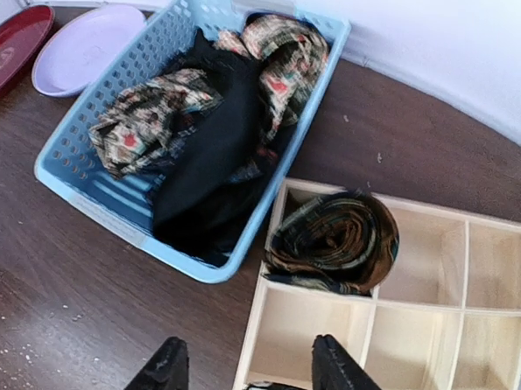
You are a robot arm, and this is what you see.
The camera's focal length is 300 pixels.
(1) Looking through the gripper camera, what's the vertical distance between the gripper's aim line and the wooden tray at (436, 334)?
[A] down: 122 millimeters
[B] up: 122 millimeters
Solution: A
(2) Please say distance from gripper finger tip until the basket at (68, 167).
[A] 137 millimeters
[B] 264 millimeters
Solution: B
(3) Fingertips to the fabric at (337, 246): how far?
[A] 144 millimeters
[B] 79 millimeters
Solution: A
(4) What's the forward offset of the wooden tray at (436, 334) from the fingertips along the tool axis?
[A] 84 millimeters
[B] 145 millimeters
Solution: A
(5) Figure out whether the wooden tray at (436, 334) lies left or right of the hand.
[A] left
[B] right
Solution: B
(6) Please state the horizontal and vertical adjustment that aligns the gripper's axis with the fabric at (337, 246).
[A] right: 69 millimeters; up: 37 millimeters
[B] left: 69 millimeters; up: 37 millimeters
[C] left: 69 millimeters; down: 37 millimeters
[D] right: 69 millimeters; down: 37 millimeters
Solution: D
